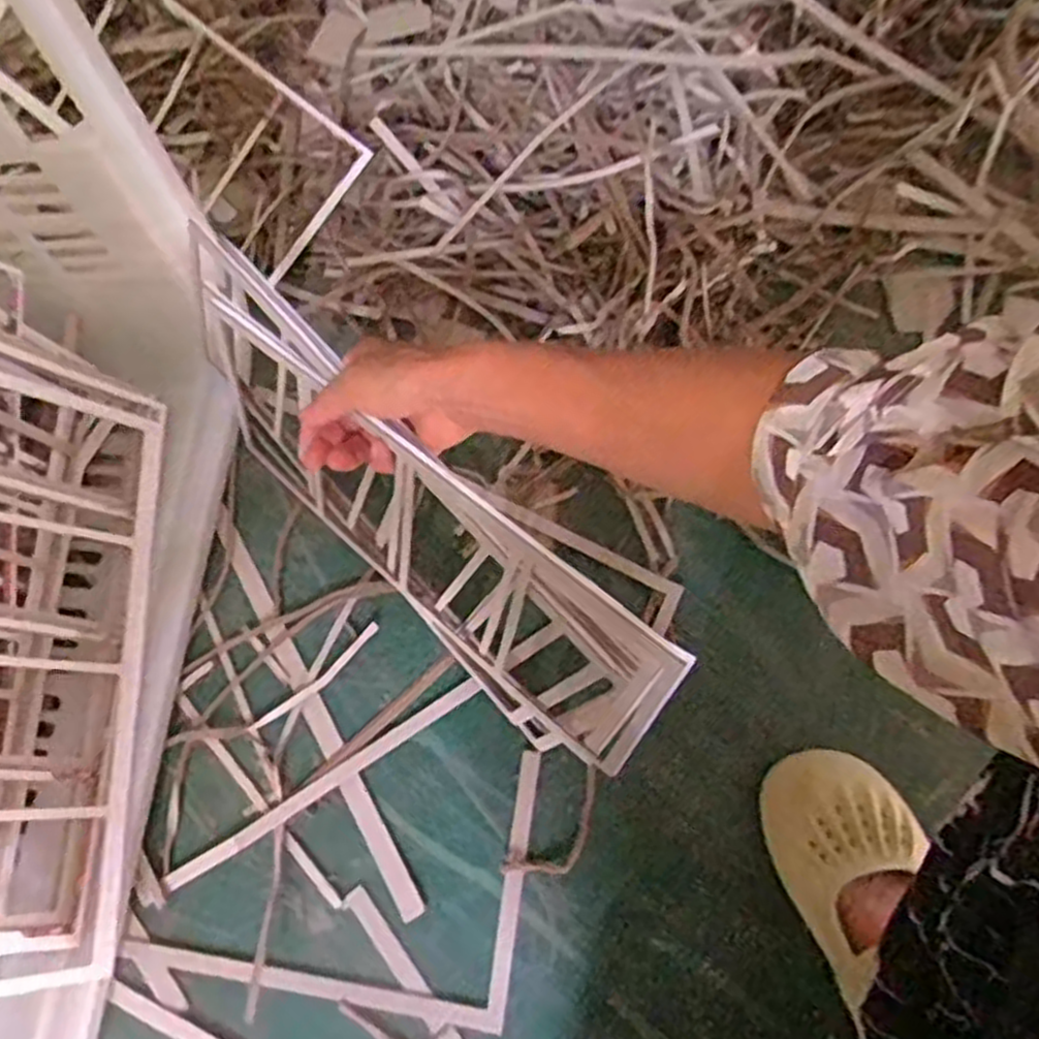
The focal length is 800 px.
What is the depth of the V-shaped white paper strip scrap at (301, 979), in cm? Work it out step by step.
Endpoints: (120, 945), (515, 945)
Physical size ≈ 28.4 cm
Size in pixels = 515 - 120 = 395 px
Depth = focal length · physical size / size in pixels = 800 · 28.4 / 395 = 57.5 cm
